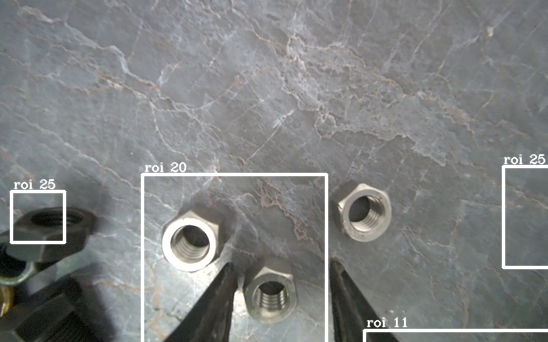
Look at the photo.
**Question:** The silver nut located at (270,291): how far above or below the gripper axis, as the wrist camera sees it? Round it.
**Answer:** Down by 1cm.

